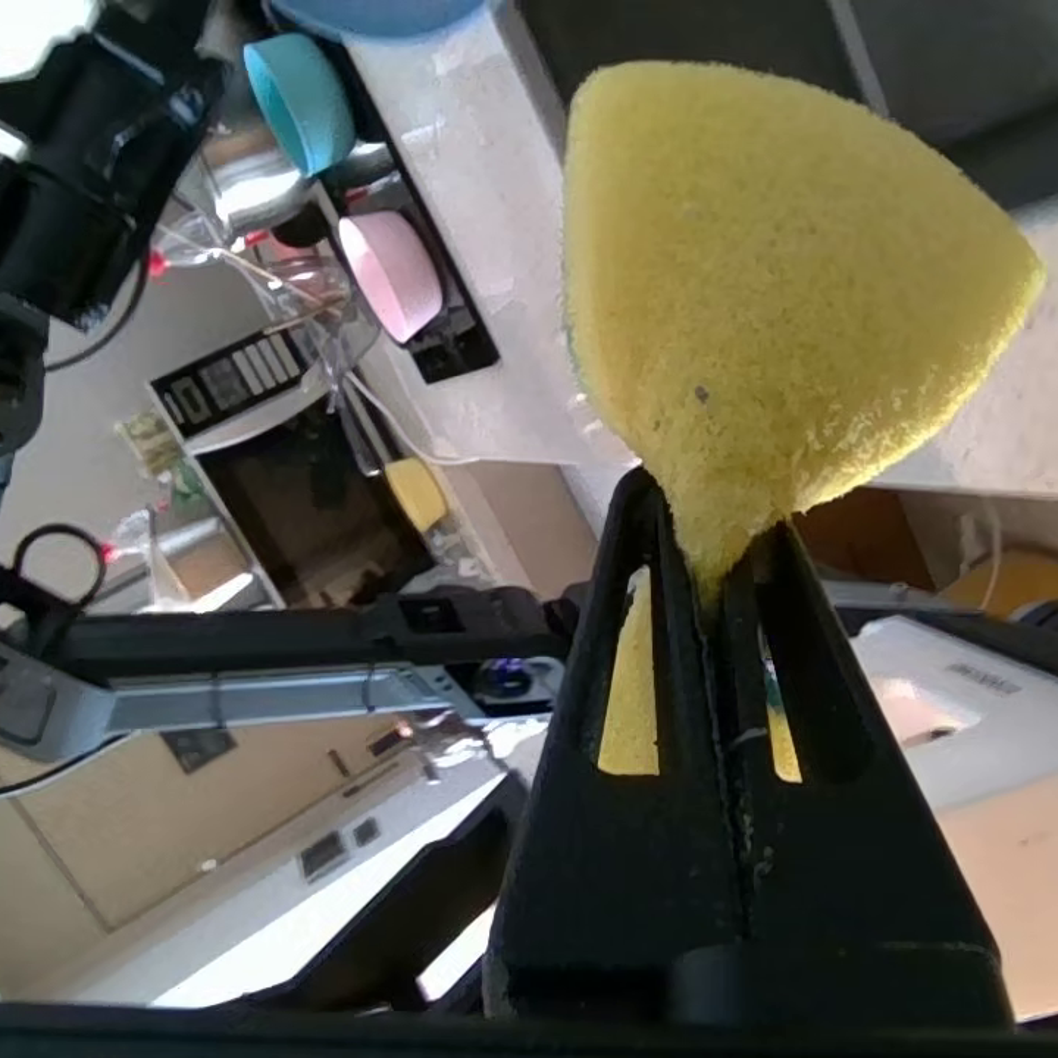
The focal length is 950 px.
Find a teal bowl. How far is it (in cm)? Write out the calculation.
Location: (290, 71)
Edge pixels: (263, 116), (341, 88)
Span in the image = √((341 − 263)² + (116 − 88)²) = 83 px
True span ≈ 7.5 cm
Distance from the camera = focal length × true span / span in the image = 950 × 7.5 / 83 = 85.8 cm
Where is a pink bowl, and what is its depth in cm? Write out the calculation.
Location: (382, 247)
Edge pixels: (366, 213), (421, 328)
Span in the image = √((421 − 366)² + (328 − 213)²) = 127 px
True span ≈ 11.3 cm
Distance from the camera = focal length × true span / span in the image = 950 × 11.3 / 127 = 84.5 cm
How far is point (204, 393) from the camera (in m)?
1.36
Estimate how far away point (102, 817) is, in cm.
306.3
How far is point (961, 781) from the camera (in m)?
0.38
